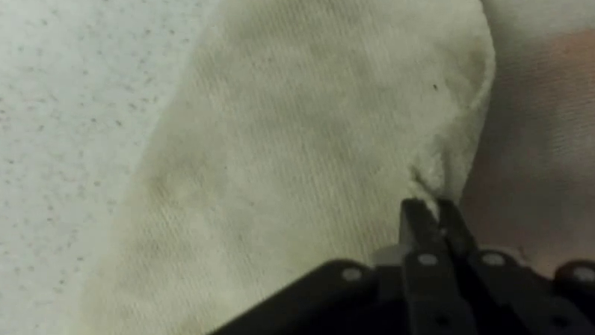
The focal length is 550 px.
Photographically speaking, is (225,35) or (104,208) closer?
(225,35)

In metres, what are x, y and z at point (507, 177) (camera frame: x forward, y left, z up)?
(0.215, -0.084, -0.004)

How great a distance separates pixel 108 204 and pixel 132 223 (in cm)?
1.4

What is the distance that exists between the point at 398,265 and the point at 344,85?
0.277ft

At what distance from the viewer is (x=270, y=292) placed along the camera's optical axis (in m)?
0.216

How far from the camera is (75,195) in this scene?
22.8cm

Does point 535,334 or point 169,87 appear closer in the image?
point 535,334

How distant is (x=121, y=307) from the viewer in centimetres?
23.0

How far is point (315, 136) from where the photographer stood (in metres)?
0.202

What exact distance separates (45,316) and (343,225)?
14.3 centimetres

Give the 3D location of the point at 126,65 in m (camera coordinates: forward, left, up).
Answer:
(0.210, 0.064, 0.039)

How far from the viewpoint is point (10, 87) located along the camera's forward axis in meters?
0.215

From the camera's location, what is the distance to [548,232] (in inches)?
8.76

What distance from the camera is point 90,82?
0.213 metres

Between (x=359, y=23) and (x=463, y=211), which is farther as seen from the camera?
(x=463, y=211)

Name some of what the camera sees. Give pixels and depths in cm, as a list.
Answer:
- towel [293, 142]: 20.3 cm

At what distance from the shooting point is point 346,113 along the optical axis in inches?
7.90

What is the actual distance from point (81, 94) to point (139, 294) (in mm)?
83
